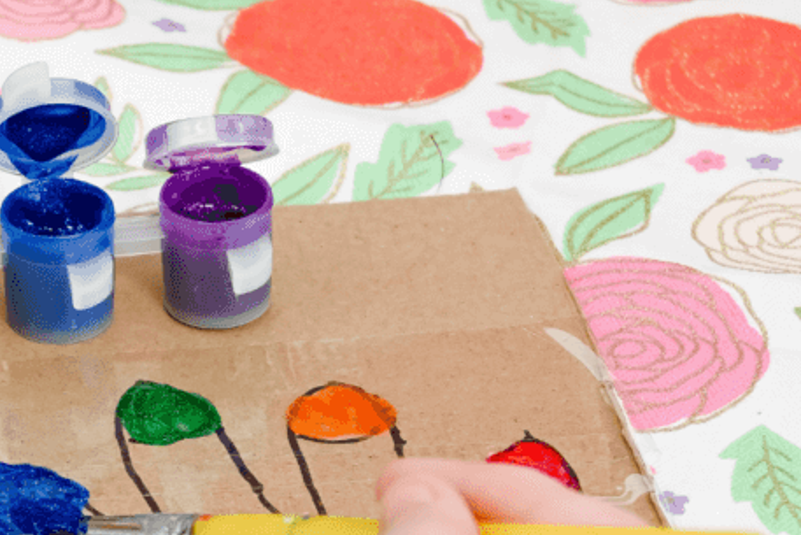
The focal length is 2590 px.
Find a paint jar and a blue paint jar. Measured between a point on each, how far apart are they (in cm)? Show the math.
Paint jar: pixel (214, 220), depth ≈ 58.3 cm
Blue paint jar: pixel (55, 202), depth ≈ 58.2 cm
Difference in the image plane ≈ 3.6 cm
Depth difference = 58.3 − 58.2 = 0.1 cm
Straight-line distance = √(difference in the image plane² + depth difference²) = √(3.6² + 0.1²) = 3.6 cm
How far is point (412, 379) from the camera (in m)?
0.571
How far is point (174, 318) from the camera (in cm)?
58.5
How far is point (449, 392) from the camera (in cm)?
56.8
